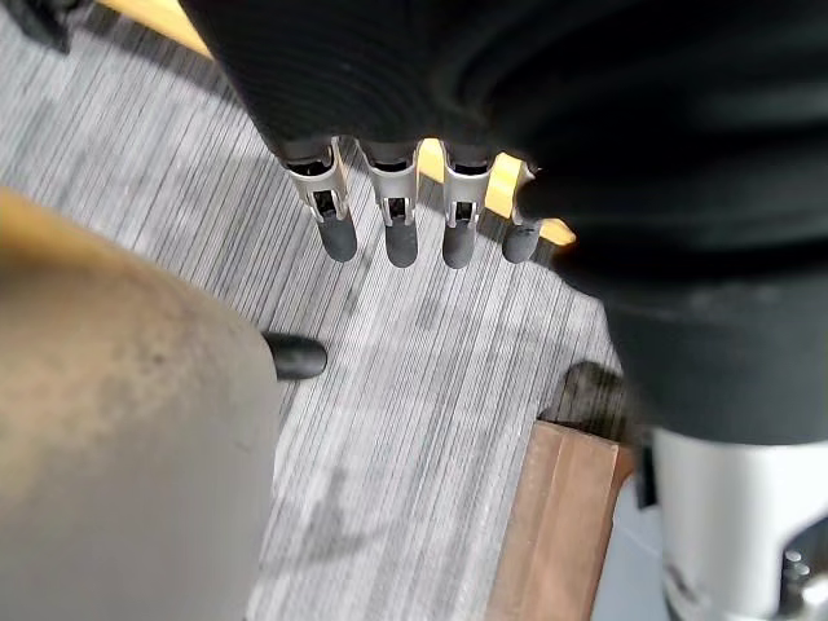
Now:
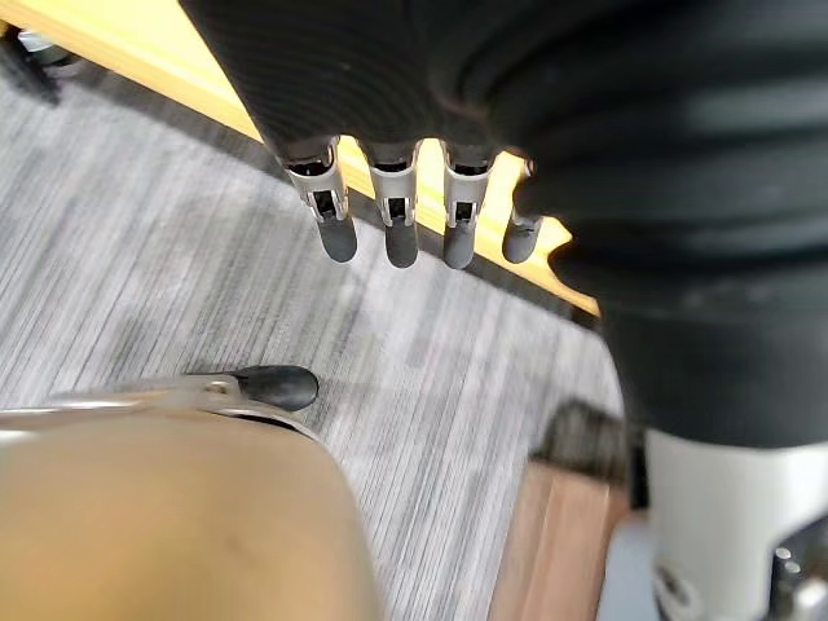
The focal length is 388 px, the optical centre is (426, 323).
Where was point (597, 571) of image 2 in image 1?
[603, 523]
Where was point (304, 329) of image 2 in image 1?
[315, 287]
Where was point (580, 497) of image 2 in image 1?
[588, 455]
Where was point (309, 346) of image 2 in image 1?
[320, 305]
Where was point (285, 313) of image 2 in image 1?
[296, 271]
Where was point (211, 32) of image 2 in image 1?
on the gripper
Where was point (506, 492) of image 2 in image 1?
[514, 452]
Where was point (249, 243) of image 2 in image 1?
[259, 200]
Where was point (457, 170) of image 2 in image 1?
on the gripper
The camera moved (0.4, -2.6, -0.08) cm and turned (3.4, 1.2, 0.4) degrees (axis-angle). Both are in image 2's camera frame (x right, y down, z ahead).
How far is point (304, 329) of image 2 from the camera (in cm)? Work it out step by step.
In image 1: (315, 287)
Lens distortion: small
Corrected for the turn = (315, 287) rotated by (-3.4, -1.2, -0.4) degrees = (306, 311)
Shift in y = 311 - 329 = -18 px
Pixels from centre = 311 - 323 = -12 px
Depth = (focal length * move down - pixels from centre * move ahead) / shift = (388 * (-2.6) - (-12) * (-0.08)) / (-18) = (-1008.8 - 0.96) / (-18) = -1009.76 / (-18) = 56.1 cm
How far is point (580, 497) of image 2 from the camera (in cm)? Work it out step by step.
In image 1: (588, 455)
Lens distortion: small
Corrected for the turn = (588, 455) rotated by (-3.4, -1.2, -0.4) degrees = (583, 479)
Shift in y = 479 - 497 = -18 px
Pixels from centre = 479 - 323 = 156 px
Depth = (focal length * move down - pixels from centre * move ahead) / shift = (388 * (-2.6) - 156 * (-0.08)) / (-18) = (-1008.8 - (-12.48)) / (-18) = -996.32 / (-18) = 55.4 cm
